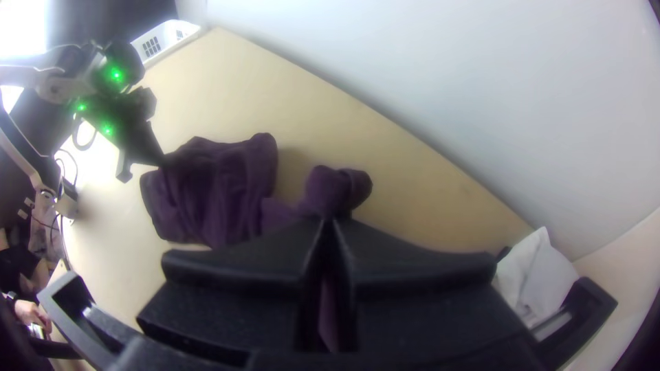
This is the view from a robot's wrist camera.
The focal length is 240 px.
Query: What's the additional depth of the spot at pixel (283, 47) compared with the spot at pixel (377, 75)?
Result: By about 15.6 cm.
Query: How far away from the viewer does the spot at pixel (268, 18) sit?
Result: I'd say 67.3 cm.
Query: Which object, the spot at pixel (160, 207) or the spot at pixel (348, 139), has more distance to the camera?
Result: I'd go with the spot at pixel (348, 139).
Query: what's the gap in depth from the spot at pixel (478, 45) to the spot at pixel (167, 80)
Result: Roughly 15.5 cm farther from the camera.
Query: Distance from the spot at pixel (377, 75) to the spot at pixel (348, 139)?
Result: 22.1 cm
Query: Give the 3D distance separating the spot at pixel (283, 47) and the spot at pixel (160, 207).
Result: 62.9 cm or so.
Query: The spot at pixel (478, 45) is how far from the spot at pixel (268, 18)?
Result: Around 63.9 cm, point to point.
